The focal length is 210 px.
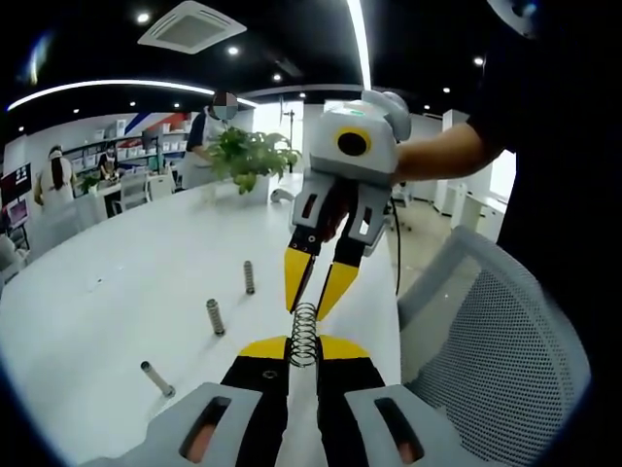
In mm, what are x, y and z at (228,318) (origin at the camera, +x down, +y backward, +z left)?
(111, -265, 115)

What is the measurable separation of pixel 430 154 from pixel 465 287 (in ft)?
0.65

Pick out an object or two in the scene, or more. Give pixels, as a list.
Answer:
- spring [304, 331]

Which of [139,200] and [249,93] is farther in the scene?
[249,93]

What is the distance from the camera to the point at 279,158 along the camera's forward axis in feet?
2.60

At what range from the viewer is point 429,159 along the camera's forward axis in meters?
0.25

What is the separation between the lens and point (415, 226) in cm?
351.1

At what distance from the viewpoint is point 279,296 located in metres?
0.32

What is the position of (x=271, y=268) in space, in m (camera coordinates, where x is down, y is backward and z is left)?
(0.052, -0.399, 0.073)

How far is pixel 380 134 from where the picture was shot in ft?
0.45

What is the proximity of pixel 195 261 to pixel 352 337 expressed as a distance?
0.35 m

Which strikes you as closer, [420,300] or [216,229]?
[420,300]

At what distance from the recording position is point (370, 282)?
0.37 metres

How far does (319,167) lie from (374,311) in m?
0.23

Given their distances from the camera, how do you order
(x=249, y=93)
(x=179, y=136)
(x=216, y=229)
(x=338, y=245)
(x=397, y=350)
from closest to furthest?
(x=338, y=245) < (x=397, y=350) < (x=216, y=229) < (x=179, y=136) < (x=249, y=93)

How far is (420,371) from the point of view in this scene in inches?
8.15

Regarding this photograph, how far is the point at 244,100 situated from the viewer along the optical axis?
14.976 ft

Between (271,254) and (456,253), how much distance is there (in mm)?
360
